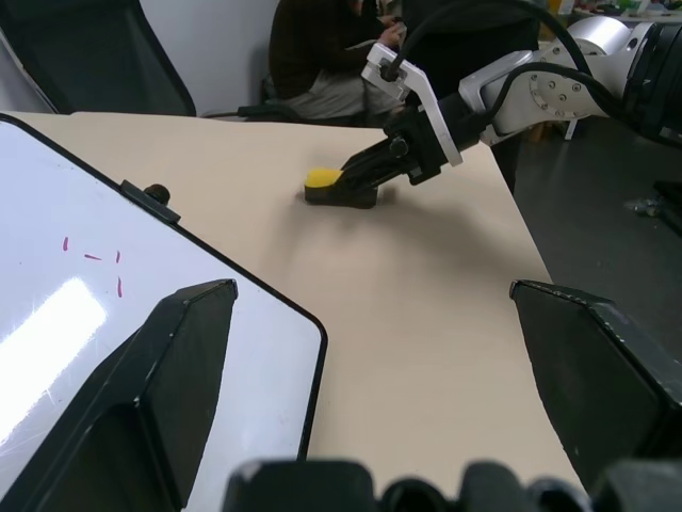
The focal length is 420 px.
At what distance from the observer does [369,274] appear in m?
0.318

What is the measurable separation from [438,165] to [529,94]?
0.087 metres

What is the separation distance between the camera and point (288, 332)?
8.92 inches

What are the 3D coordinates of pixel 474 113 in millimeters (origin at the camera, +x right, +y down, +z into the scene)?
(107, -117, 333)

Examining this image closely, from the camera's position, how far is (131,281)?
7.19 inches

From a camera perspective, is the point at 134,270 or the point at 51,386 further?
the point at 134,270

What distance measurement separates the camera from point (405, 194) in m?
0.422

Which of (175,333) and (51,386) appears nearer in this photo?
(175,333)

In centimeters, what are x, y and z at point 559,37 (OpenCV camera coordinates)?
(15.0, -15.2, 28.3)

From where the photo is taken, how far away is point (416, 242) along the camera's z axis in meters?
0.355

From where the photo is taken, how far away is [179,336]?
69 millimetres

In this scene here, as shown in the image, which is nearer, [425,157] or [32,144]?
[32,144]

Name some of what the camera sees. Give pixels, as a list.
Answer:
- seated person (319, 53)

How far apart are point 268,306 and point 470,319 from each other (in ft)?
0.456

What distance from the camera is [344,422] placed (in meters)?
0.213

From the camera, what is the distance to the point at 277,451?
177 millimetres

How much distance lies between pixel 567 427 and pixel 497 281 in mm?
252

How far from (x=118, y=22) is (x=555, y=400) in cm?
119.4
